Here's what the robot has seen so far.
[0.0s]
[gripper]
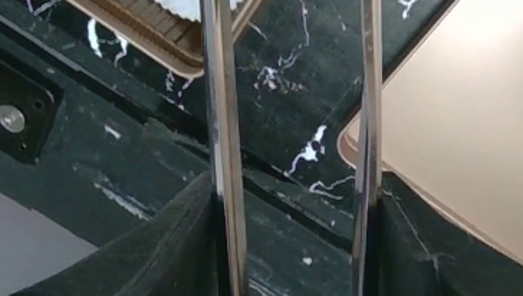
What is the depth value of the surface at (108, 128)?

About 0.405 meters

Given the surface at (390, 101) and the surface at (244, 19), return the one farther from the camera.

The surface at (390, 101)

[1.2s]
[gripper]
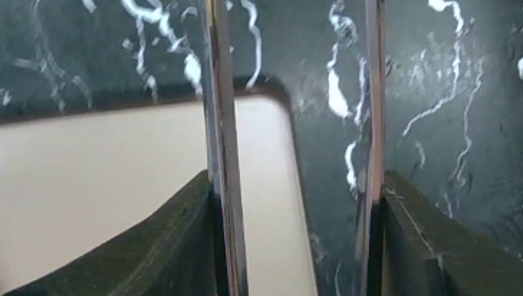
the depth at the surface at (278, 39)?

About 0.311 meters

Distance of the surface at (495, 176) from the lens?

About 0.335 meters

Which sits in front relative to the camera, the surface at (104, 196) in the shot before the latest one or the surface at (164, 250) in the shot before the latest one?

The surface at (164, 250) in the shot before the latest one

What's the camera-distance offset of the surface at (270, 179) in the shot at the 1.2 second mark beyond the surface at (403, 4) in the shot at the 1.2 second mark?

About 0.046 meters

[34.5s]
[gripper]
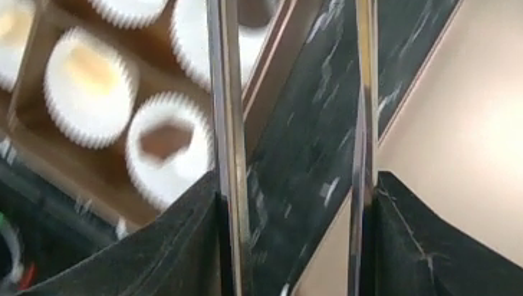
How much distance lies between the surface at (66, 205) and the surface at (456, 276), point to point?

About 0.485 meters

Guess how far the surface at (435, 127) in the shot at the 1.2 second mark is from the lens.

About 0.325 meters

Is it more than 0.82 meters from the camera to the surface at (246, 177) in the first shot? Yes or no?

No

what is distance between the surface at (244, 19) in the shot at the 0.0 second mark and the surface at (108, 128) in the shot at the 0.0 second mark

About 0.161 meters

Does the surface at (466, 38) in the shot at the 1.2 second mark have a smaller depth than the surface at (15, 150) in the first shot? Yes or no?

Yes

